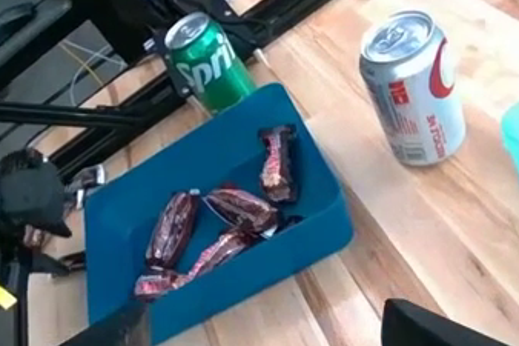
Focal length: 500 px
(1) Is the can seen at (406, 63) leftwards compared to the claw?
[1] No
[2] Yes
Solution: 1
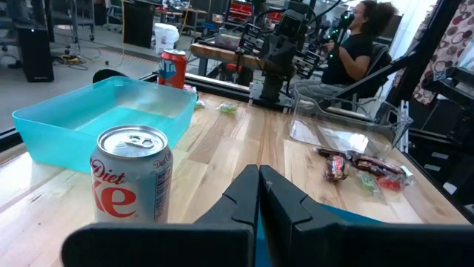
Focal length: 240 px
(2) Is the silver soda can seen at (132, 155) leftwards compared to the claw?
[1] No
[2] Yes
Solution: 2
